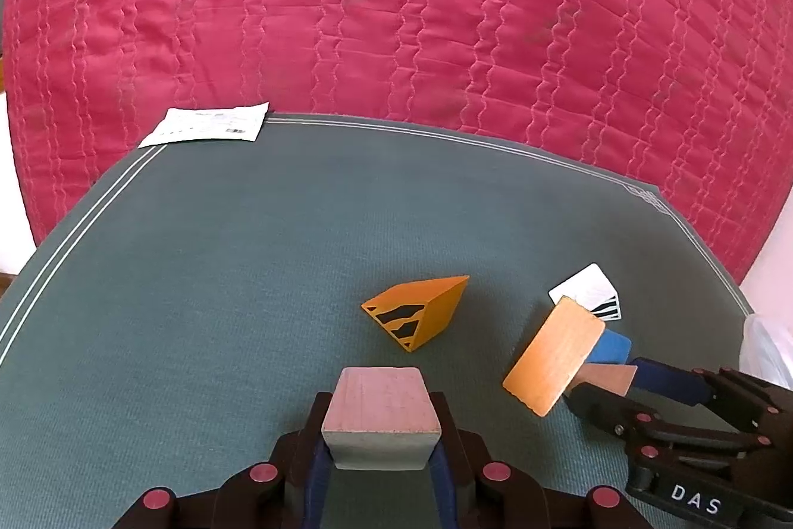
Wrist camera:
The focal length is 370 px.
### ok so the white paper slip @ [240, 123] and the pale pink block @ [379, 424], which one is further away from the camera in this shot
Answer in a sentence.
The farther one is the white paper slip.

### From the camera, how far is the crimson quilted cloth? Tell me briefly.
Depth: 36.6 centimetres.

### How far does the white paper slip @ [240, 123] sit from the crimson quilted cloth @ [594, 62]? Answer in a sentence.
My estimate is 48.1 centimetres.

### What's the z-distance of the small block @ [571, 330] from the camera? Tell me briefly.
Looks like 17.2 centimetres.

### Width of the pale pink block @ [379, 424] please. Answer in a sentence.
I'd put it at 3.2 centimetres.

